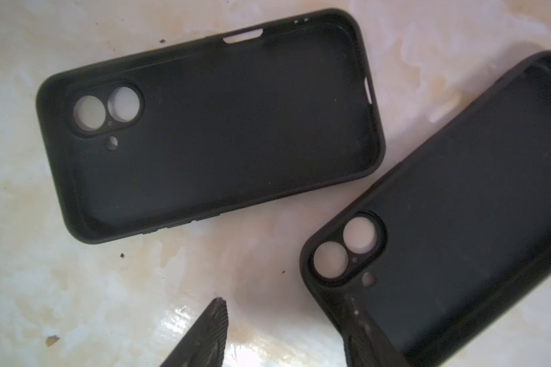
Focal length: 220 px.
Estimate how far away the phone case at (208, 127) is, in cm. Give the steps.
Actual span ~ 15.1 cm
Edges: (50, 165), (371, 88)
Apparent span = sqrt((371 - 50)**2 + (165 - 88)**2) = 330 px
Depth = focal length * actual span / apparent span = 220 * 15.1 / 330 = 10.1 cm
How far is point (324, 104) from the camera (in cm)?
10.5
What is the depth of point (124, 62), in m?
0.103
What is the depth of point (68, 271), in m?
0.110
